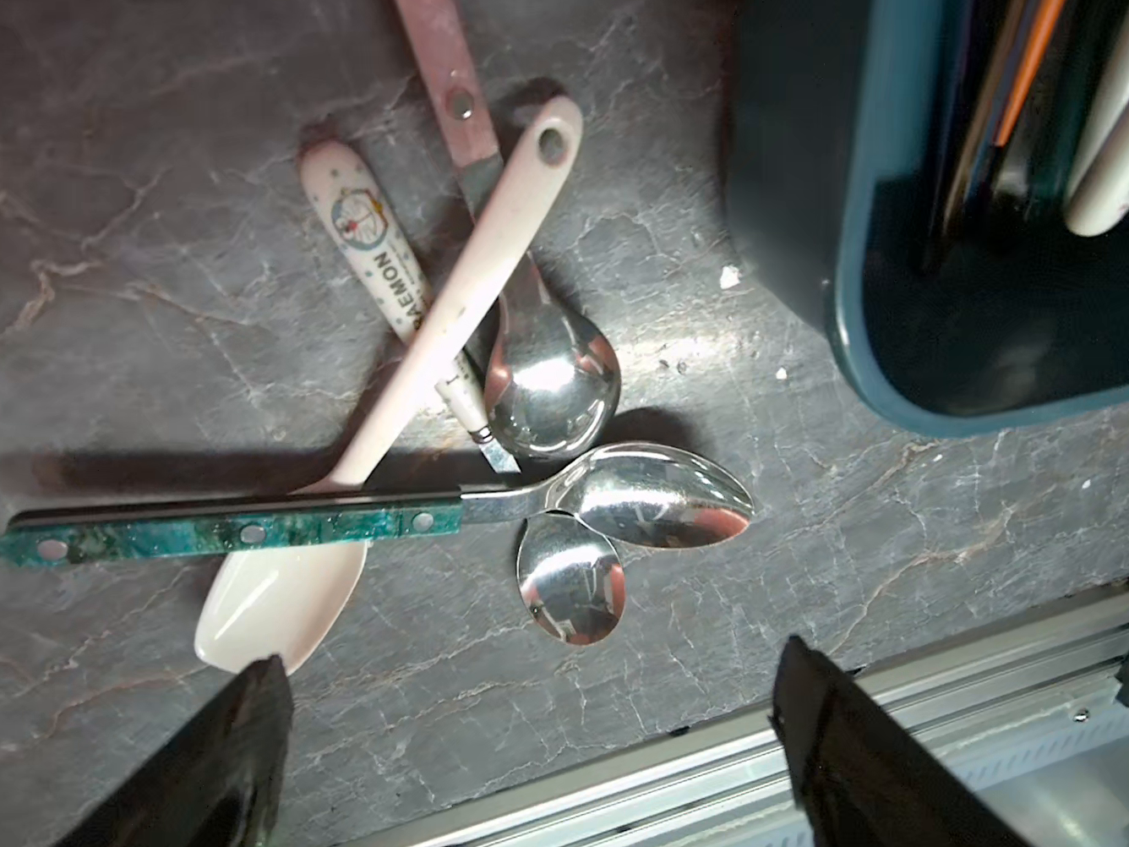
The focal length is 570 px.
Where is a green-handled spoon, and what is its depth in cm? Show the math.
Location: (259, 529)
Opposite edges: (36, 513), (748, 492)
Size in the image = √((748 - 36)² + (513 - 492)²) = 712 px
Real size ≈ 20.8 cm
Distance from the camera = focal length · real size / size in the image = 570 · 20.8 / 712 = 16.7 cm
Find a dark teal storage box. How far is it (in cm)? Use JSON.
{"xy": [846, 296], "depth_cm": 10.8}
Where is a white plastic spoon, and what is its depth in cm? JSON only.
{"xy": [459, 313], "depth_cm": 14.5}
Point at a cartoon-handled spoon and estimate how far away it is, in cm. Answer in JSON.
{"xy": [362, 228], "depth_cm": 13.7}
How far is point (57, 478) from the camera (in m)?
0.16
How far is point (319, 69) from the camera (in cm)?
13.2
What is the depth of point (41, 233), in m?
0.13
